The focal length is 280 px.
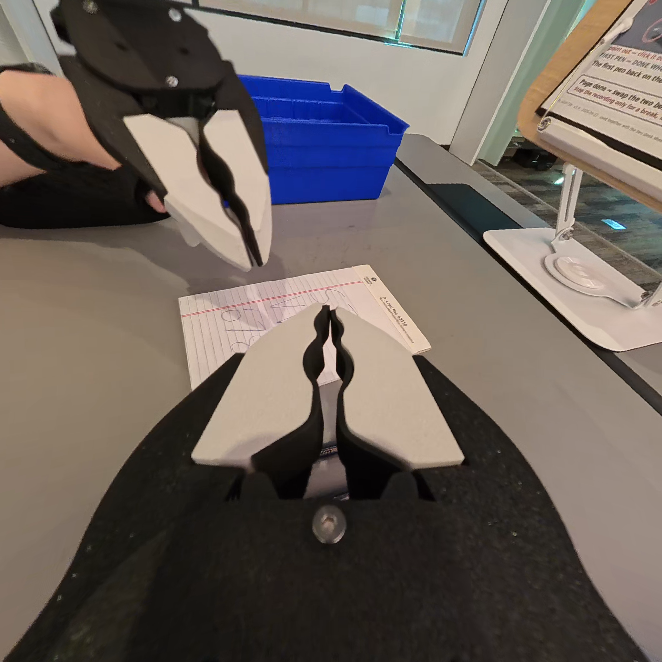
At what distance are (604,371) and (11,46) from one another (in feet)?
9.831

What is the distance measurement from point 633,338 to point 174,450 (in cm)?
43.9

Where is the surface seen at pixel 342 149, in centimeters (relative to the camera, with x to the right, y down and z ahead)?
(1.5, -23.3, 35.6)

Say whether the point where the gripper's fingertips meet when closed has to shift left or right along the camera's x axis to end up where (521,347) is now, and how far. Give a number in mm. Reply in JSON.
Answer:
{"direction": "right", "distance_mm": 192}

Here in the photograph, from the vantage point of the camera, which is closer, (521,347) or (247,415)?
(247,415)

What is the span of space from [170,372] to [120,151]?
0.143 meters

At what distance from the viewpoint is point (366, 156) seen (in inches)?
14.77

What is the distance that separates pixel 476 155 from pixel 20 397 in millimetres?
3654

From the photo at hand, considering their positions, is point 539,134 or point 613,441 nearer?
point 613,441

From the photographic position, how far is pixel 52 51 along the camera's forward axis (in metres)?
1.756

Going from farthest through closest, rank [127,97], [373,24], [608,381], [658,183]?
1. [373,24]
2. [608,381]
3. [658,183]
4. [127,97]

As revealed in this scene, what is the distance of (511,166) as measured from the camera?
10.185ft

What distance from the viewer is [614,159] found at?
245 millimetres

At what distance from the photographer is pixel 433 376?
86 millimetres

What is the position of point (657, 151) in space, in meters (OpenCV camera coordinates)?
(0.273, -0.150, 0.233)

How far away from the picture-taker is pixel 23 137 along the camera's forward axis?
0.201 meters

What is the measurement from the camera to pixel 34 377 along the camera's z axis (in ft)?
0.644

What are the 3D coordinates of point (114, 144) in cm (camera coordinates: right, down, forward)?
(-10.7, -9.2, 13.8)

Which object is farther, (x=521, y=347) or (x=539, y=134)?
(x=539, y=134)

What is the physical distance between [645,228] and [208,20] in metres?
3.868

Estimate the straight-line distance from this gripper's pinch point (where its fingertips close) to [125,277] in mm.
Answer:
239

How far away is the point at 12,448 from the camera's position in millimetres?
168

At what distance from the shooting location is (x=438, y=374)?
0.284 feet

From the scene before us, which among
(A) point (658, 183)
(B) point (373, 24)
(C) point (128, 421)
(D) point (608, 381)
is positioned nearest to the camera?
(C) point (128, 421)

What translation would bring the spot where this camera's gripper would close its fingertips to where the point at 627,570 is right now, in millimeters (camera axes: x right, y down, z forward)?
(182, 156, 27)

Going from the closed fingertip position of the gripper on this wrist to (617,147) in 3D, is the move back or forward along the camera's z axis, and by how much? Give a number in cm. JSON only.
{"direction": "forward", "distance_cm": 11.2}

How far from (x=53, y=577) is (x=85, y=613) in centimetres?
16.3
